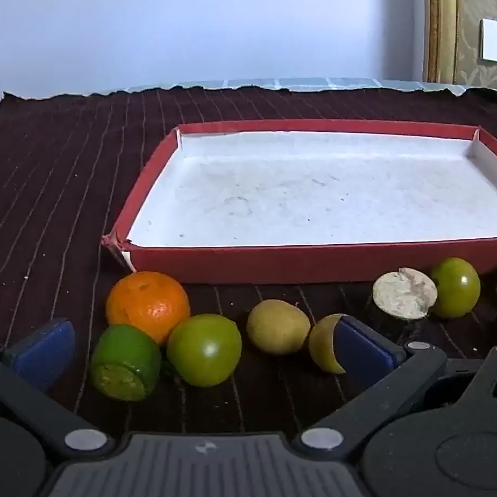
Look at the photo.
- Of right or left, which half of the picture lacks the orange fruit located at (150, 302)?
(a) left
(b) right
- (b) right
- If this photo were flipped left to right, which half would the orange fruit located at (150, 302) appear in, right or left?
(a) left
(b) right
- (b) right
